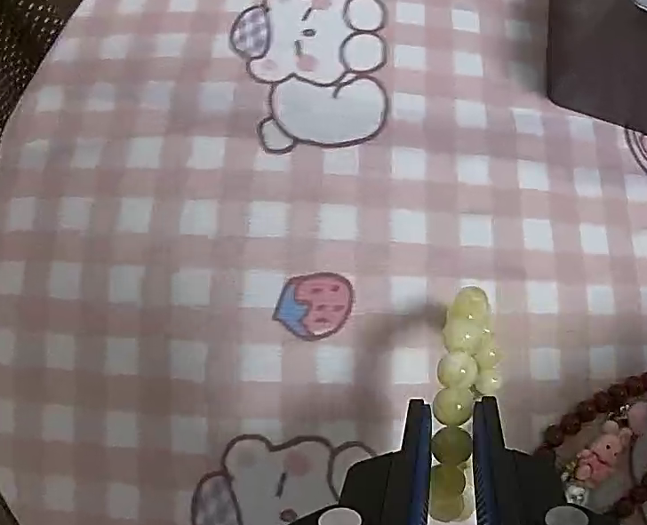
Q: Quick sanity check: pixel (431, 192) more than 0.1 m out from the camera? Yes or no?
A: yes
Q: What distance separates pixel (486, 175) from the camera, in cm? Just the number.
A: 19.5
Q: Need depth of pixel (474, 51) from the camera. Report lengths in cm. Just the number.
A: 21.0
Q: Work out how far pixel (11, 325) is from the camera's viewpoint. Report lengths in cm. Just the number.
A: 17.4
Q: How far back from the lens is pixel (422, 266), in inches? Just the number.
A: 7.3
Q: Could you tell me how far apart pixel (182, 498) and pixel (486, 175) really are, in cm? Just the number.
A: 15.6
